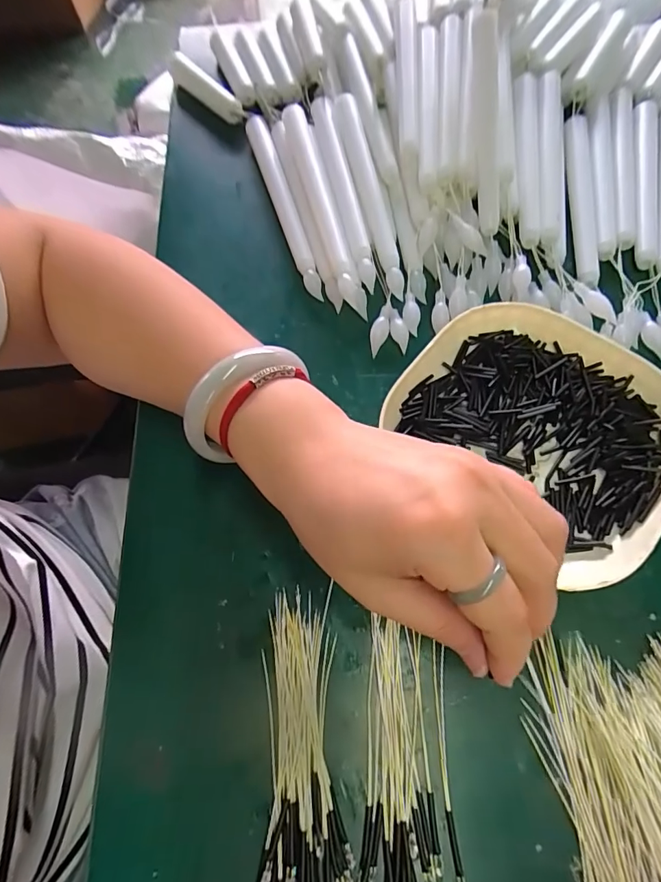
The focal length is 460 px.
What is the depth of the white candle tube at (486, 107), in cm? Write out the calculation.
Opposite edges: (485, 8), (488, 235)
True size ≈ 14.7 cm
Size in pixels = sqrt((488 - 485)^2 + (235 - 8)^2) = 227 px
Depth = focal length * true size / size in pixels = 460 * 14.7 / 227 = 29.8 cm
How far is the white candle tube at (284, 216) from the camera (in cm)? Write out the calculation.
Opposite edges: (252, 116), (318, 299)
True size ≈ 13.9 cm
Size in pixels = sqrt((318 - 252)^2 + (299 - 116)^2) = 195 px
Depth = focal length * true size / size in pixels = 460 * 13.9 / 195 = 32.8 cm
